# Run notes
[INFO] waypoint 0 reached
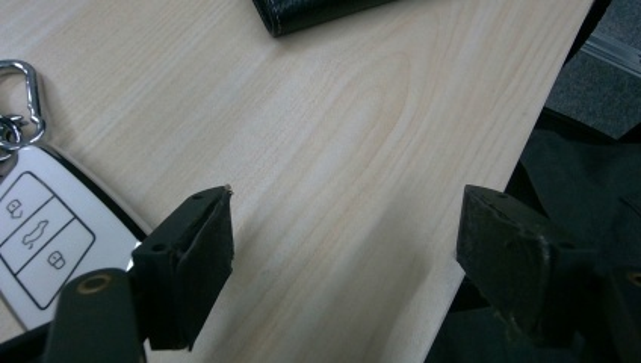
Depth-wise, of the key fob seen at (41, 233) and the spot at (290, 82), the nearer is the key fob seen at (41, 233).
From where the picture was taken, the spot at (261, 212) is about 4.6 inches away.
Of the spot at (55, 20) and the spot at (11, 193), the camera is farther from the spot at (55, 20).
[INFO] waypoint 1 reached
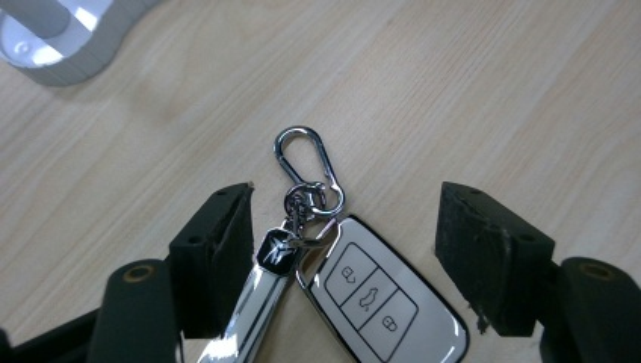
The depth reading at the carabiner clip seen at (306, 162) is 5.9 inches.
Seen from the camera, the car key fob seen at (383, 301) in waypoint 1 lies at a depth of 4.7 inches.
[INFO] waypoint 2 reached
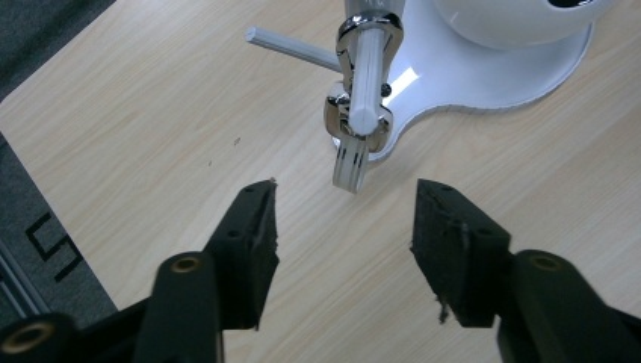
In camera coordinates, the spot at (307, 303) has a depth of 11.4 inches.
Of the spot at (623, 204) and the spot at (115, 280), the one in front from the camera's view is the spot at (623, 204).
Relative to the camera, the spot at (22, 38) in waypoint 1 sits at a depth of 6.5 inches.
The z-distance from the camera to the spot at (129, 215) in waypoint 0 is 4.0 inches.
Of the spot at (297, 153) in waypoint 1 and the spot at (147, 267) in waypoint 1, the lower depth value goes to the spot at (147, 267) in waypoint 1.
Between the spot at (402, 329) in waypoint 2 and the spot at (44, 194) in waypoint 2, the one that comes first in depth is the spot at (402, 329) in waypoint 2.
